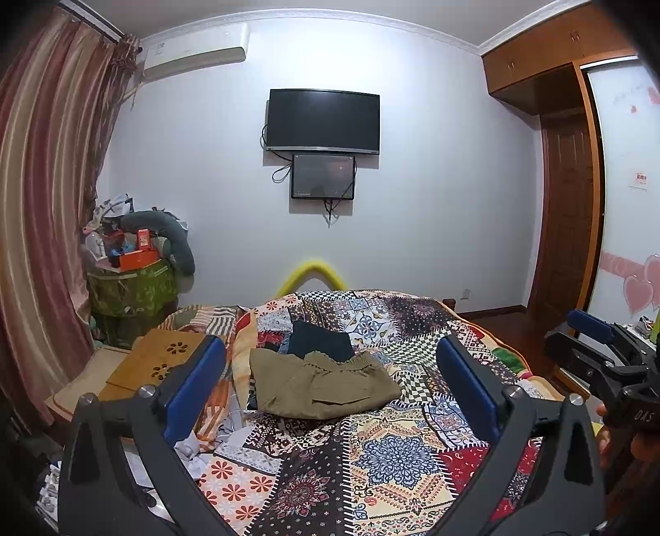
how far away is the dark navy garment near column 319, row 339 from the camera in this shot
Give it in feet. Number only. 2.3
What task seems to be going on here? Handling or folding clothes
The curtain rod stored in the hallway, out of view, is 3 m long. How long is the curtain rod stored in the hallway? 3 m
Depth estimate for point column 119, row 201, please. Give it in feet. Number only. 4.1
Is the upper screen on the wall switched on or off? Off
I need the actual distance from the spot near column 158, row 360 to point column 544, row 263, not the on-screen one. Give it in feet. Number only. 9.2
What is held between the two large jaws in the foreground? Nothing
Let me know the depth of point column 544, row 263. Give it in feet. Number only. 5.8
